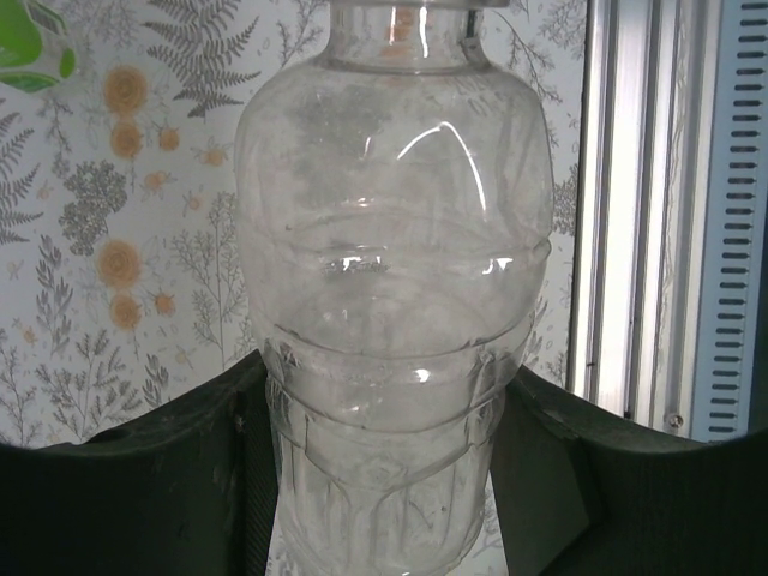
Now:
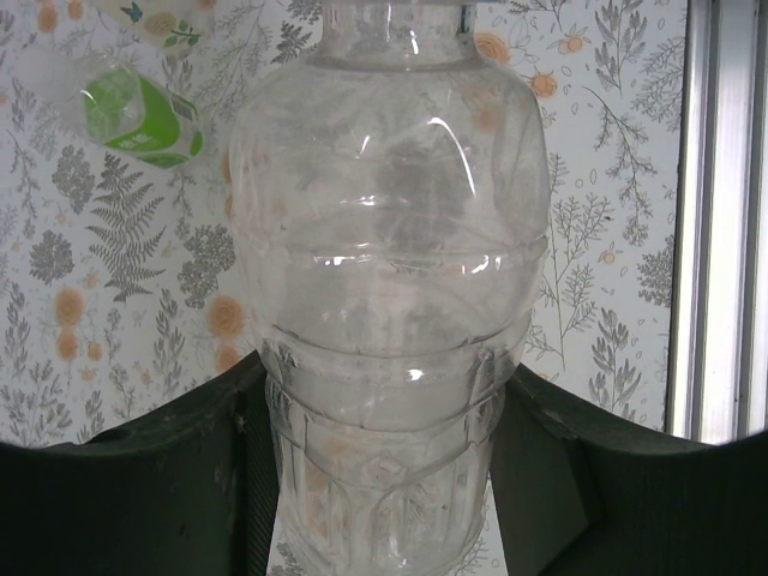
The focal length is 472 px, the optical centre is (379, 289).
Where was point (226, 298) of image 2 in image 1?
[118, 242]
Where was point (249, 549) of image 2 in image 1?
on the gripper
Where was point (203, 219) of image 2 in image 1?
[85, 154]
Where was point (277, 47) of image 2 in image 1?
out of view
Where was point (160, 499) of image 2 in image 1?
on the gripper
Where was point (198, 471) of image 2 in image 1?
on the gripper
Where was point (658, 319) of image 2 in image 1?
[563, 248]
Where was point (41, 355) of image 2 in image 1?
out of view
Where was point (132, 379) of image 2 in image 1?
[13, 339]
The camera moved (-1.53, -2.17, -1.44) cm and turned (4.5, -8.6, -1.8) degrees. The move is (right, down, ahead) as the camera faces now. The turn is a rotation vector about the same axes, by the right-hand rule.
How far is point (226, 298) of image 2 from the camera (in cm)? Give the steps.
In image 1: (118, 242)
Lens distortion: small
Corrected for the turn = (118, 242) rotated by (-4.5, 8.6, 1.8) degrees = (206, 275)
Disparity in y = 275 - 298 = -23 px
Pixels from centre = 275 - 289 = -14 px
Depth = (focal length × move down - pixels from centre × move ahead) / disparity = (472 × (-2.17) - (-14) × (-1.44)) / (-23) = (-1024.24 - 20.16) / (-23) = -1044.4 / (-23) = 45.4 cm
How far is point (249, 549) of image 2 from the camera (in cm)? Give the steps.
In image 1: it moves with the camera, so can't triangulate
Depth by eye ≈ 9.9 cm
